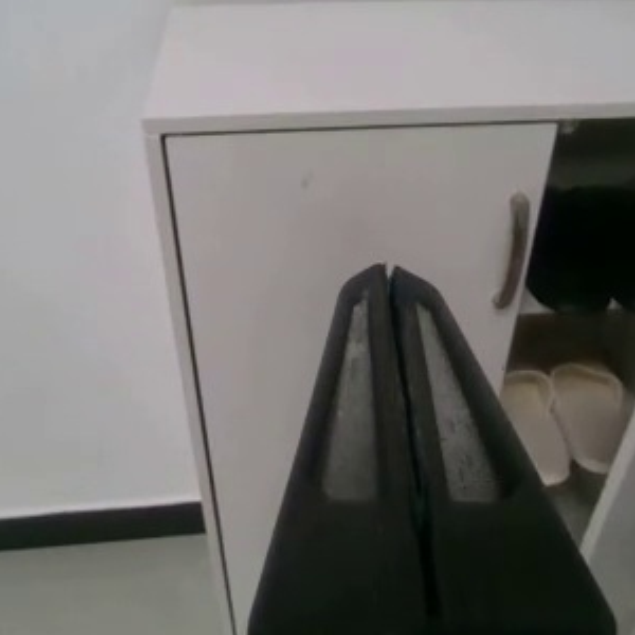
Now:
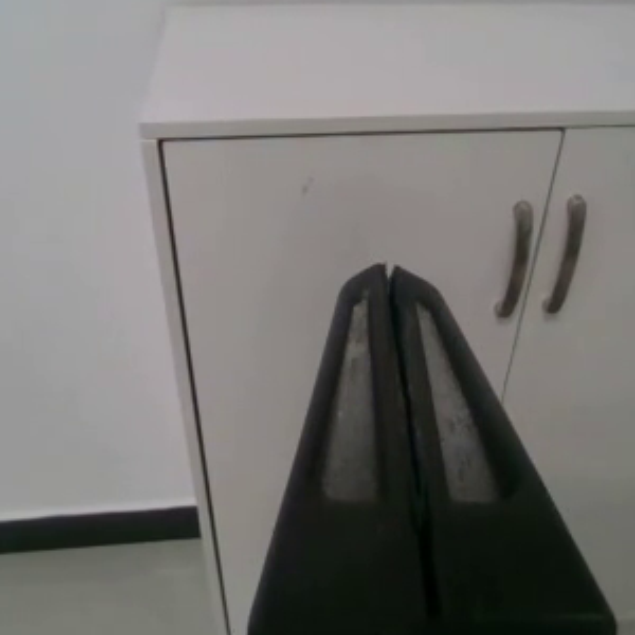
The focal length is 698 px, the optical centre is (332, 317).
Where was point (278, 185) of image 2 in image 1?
[278, 180]
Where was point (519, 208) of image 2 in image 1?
[515, 200]
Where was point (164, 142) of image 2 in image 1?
[167, 138]
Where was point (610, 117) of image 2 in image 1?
[604, 111]
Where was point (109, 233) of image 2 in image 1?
[111, 231]
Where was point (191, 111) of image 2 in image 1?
[193, 108]
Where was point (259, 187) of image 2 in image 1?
[260, 182]
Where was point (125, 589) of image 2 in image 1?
[131, 585]
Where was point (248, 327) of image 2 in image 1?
[250, 320]
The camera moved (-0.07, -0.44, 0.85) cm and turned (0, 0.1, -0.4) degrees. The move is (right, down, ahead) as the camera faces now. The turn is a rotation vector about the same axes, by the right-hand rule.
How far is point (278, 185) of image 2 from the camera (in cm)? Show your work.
Match in image 1: (278, 180)
Lens distortion: small
Corrected for the turn = (278, 180) rotated by (0, -0.1, 0.4) degrees = (278, 180)
Shift in y = 180 − 185 = -5 px, too small to triangulate
Depth by eye ≈ 42.9 cm
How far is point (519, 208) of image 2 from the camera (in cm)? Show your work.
Match in image 1: (515, 200)
Lens distortion: small
Corrected for the turn = (515, 200) rotated by (0, -0.1, 0.4) degrees = (515, 201)
Shift in y = 201 − 208 = -7 px, too small to triangulate
Depth by eye ≈ 46.3 cm
